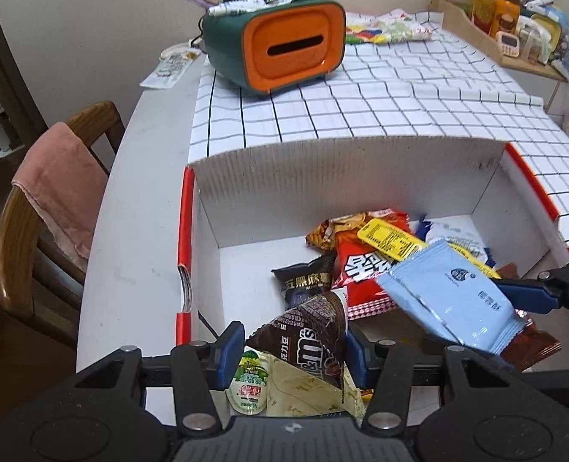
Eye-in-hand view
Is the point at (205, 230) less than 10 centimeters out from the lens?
no
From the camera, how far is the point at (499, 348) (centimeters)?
13.7 centimeters
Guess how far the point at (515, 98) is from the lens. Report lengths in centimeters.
46.2 centimeters
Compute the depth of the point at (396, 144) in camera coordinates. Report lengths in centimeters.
23.1 centimeters
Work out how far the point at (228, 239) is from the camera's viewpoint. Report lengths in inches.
11.5 inches
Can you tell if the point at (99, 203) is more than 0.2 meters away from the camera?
yes
